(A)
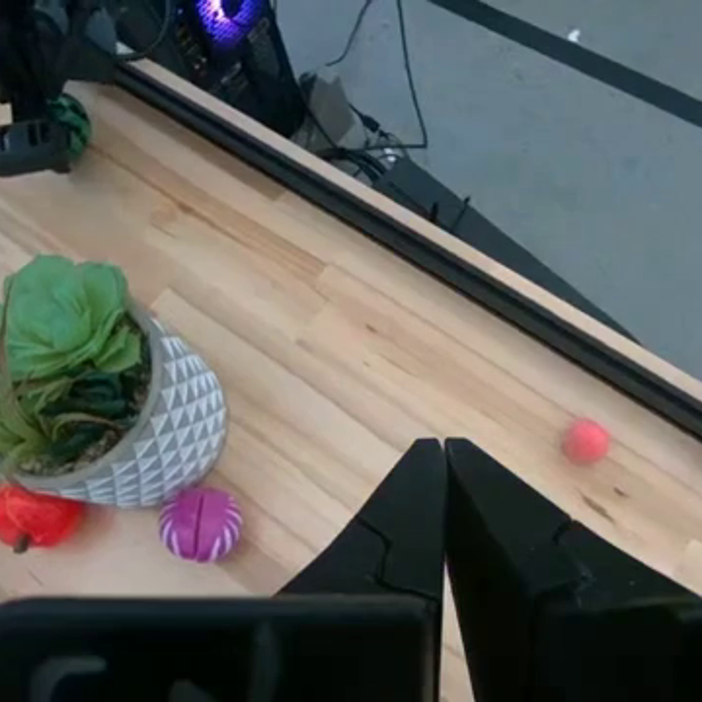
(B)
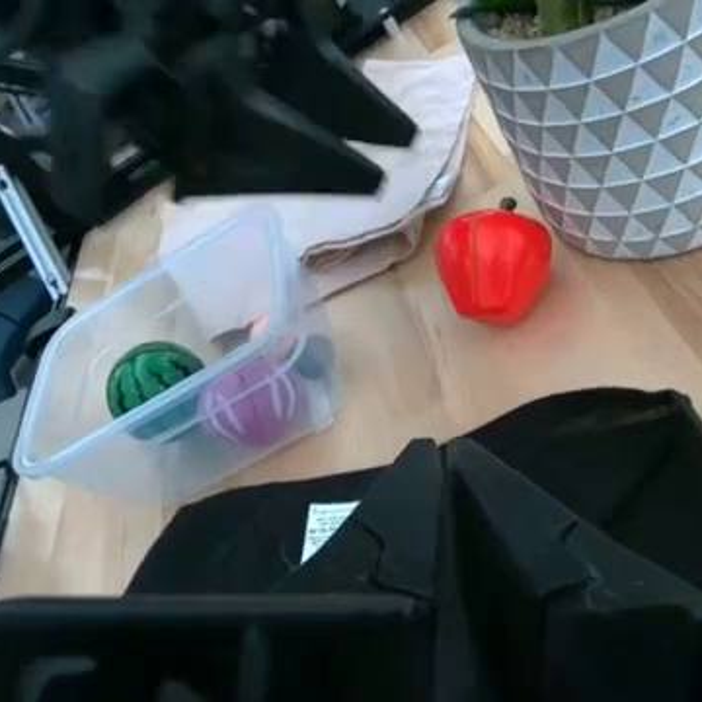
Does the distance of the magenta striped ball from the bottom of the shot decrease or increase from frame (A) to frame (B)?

Increase.

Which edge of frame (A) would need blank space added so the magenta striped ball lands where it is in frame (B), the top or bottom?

Bottom.

